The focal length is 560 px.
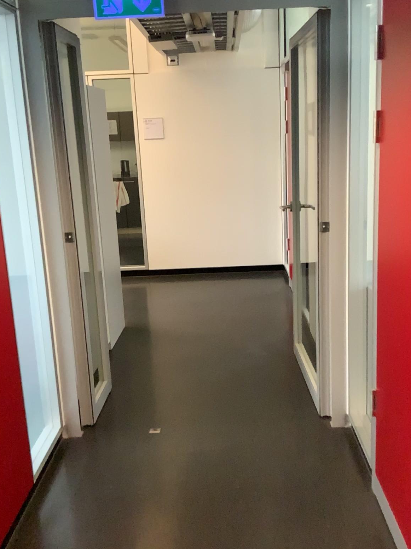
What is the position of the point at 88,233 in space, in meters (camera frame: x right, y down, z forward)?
(-0.73, -0.26, 3.54)

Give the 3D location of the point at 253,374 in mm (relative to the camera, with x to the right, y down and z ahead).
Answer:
(313, 647, 3674)

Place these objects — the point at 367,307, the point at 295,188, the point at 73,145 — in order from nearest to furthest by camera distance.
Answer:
the point at 367,307 < the point at 73,145 < the point at 295,188

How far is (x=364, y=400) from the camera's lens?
2.75 meters

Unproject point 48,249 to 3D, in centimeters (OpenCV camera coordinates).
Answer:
(-78, -13, 280)

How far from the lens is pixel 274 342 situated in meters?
4.20

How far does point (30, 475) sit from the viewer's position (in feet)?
8.21

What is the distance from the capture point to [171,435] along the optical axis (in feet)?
9.88

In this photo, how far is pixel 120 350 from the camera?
4156 millimetres

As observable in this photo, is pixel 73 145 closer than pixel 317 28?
No

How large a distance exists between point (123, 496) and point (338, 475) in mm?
979

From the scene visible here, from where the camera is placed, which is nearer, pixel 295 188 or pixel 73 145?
pixel 73 145

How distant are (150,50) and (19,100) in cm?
234

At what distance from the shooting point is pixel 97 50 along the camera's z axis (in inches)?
172

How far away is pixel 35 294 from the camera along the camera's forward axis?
2739 mm

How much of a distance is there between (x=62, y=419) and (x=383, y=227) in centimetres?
191

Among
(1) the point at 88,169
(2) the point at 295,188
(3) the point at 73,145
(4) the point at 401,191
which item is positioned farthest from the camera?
(2) the point at 295,188

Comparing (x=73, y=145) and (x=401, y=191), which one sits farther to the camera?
(x=73, y=145)

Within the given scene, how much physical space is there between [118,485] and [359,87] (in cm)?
212

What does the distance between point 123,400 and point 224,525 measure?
126 cm

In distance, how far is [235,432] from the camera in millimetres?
3001

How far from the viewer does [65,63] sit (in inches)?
108

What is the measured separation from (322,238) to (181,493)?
1.70 meters
